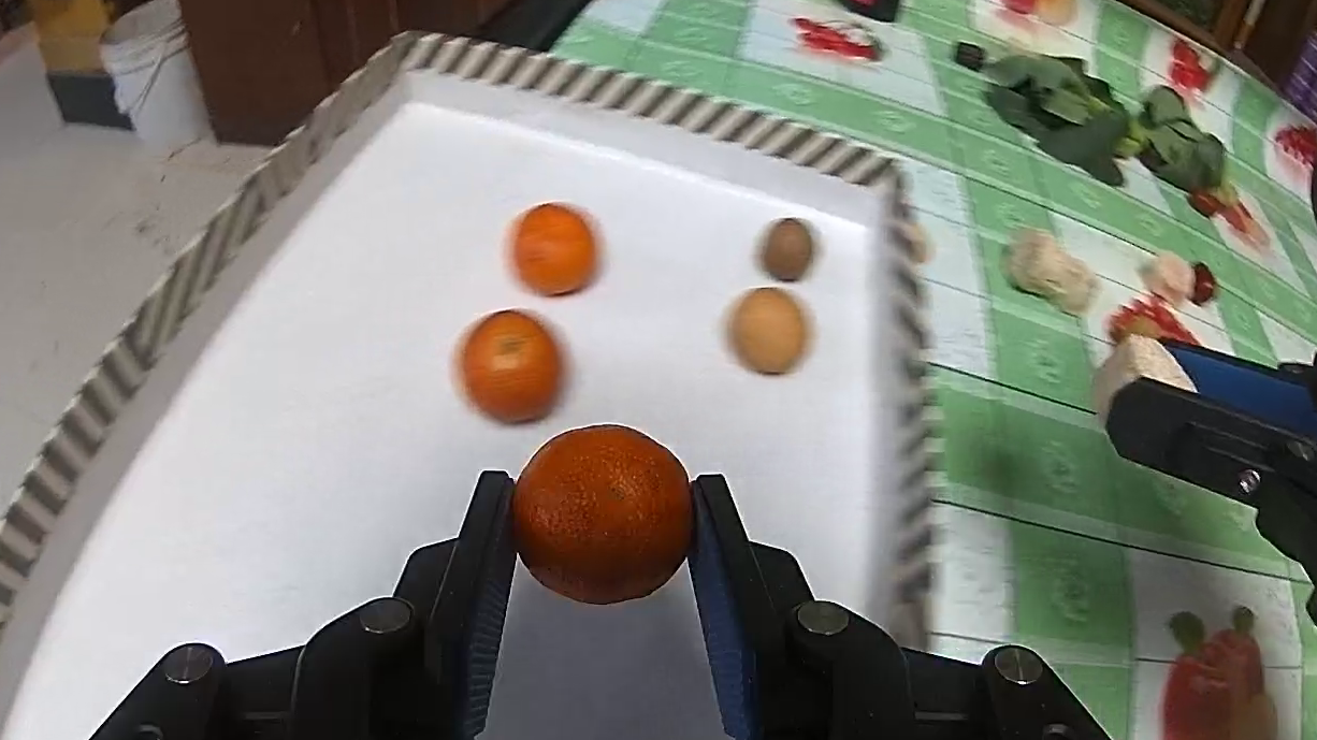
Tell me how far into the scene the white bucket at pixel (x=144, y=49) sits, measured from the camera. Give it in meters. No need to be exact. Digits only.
1.28
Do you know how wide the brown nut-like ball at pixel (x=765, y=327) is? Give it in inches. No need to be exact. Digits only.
1
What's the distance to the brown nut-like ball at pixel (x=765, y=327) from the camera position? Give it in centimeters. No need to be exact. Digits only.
20
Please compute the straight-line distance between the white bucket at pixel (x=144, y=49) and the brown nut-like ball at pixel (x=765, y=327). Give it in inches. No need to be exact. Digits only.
70
